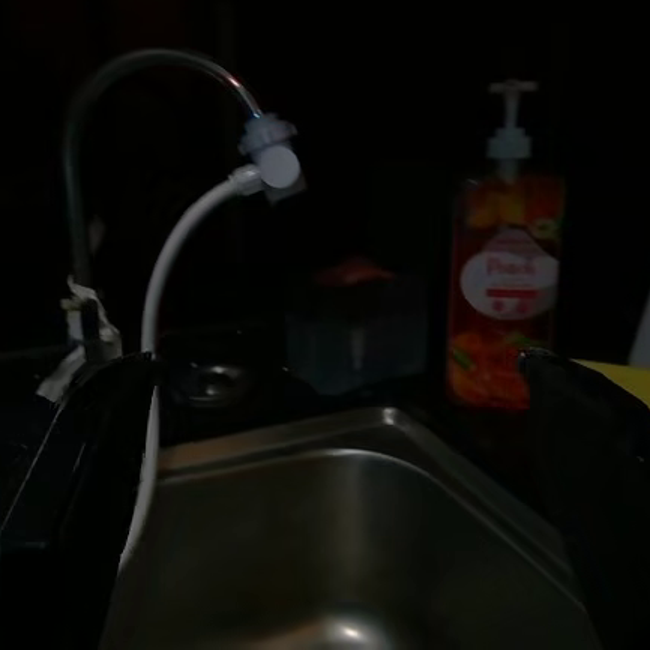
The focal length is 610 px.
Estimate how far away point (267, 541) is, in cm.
51.5
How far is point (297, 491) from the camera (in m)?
0.52
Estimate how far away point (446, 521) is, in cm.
45.5
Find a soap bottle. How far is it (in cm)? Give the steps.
Location: (508, 218)
Opposite edges: (493, 407), (519, 81)
Size in pixels = √((519 − 493)² + (407 − 81)²) = 327 px
Physical size ≈ 26.3 cm
Distance = focal length × physical size / size in pixels = 610 × 26.3 / 327 = 49.1 cm
